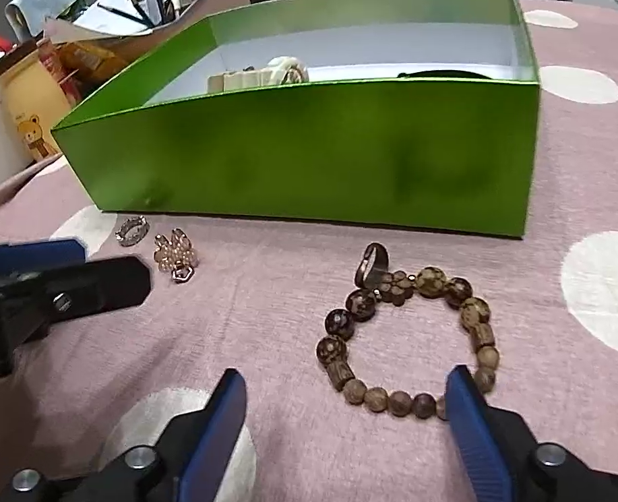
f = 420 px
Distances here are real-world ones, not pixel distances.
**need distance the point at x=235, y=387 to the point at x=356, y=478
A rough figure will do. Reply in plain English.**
The distance is about 5 cm.

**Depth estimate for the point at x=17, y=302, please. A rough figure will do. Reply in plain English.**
Roughly 10 cm from the viewpoint.

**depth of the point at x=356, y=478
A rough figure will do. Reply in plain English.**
Looks like 12 cm.

